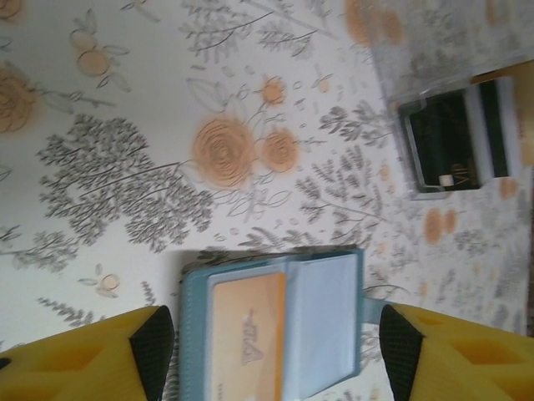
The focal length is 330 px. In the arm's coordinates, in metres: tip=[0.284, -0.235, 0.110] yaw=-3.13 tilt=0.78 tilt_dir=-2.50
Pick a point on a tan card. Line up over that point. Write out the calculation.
Tan card: at (245, 335)
Going straight down, the gripper lands at: (159, 265)
Gap right in the image ≈ 0.046 m
Gap up in the image ≈ -0.047 m
Image right, in the arm's axes = (cos(yaw), sin(yaw)) = (cos(-3.13), sin(-3.13)) = (-1.000, -0.012)
Image up, in the arm's axes = (-sin(yaw), cos(yaw)) = (0.012, -1.000)
Move = gap right × image right + gap up × image up = 0.046 × (-1.000, -0.012) + (-0.047) × (0.012, -1.000) = (-0.047, 0.046) m
Goal = tip + move = (0.284, -0.235) + (-0.047, 0.046) = (0.237, -0.189) m
Length of the move = √((-0.047)² + 0.046²) = 0.066 m
Lined up before the move (within 0.02 m)? 0.066 ≥ 0.02, so no
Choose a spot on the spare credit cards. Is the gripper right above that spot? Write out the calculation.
Spare credit cards: at (455, 138)
Going straight down, the gripper lands at: (159, 265)
Gap right in the image ≈ 0.236 m
Gap up in the image ≈ 0.081 m
Image right, in the arm's axes = (cos(yaw), sin(yaw)) = (cos(-3.13), sin(-3.13)) = (-1.000, -0.012)
Image up, in the arm's axes = (-sin(yaw), cos(yaw)) = (0.012, -1.000)
Move = gap right × image right + gap up × image up = 0.236 × (-1.000, -0.012) + 0.081 × (0.012, -1.000) = (-0.235, -0.084) m
Goal = tip + move = (0.284, -0.235) + (-0.235, -0.084) = (0.049, -0.319) m
Length of the move = √((-0.235)² + (-0.084)²) = 0.250 m
Lined up (within 0.02 m)? 0.250 ≥ 0.02, so no
